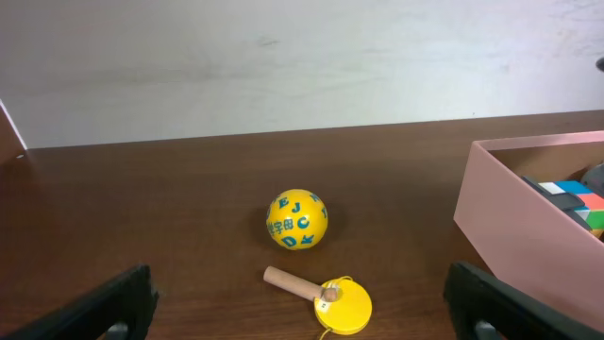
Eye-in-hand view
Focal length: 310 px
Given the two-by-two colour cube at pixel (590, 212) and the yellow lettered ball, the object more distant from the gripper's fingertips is the two-by-two colour cube.
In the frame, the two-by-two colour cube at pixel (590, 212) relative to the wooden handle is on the right.
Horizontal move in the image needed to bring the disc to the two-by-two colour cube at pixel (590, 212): right.
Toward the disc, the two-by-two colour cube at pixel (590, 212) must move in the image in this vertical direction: down.
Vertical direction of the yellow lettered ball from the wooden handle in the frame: up
